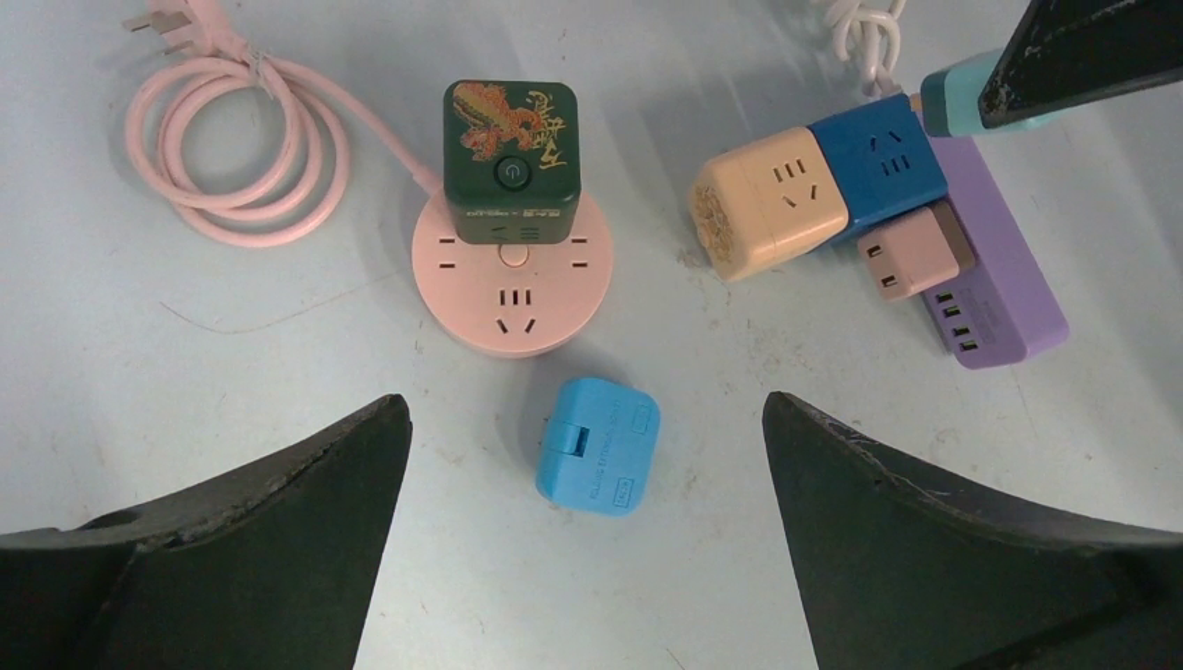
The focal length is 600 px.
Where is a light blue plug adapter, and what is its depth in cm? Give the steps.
Location: (597, 445)
Opposite edges: (584, 511), (613, 383)
Size in pixels = √((613 - 584)² + (511 - 383)²) = 131 px
Real size ≈ 6.4 cm
Depth = focal length · real size / size in pixels = 600 · 6.4 / 131 = 29.3 cm
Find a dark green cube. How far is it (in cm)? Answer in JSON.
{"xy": [512, 159], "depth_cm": 24.5}
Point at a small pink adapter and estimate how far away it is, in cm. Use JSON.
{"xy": [910, 254], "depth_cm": 31.1}
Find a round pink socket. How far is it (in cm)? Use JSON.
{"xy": [515, 298], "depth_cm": 30.1}
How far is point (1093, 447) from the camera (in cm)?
36.8
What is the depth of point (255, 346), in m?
0.305
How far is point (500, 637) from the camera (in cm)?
30.2
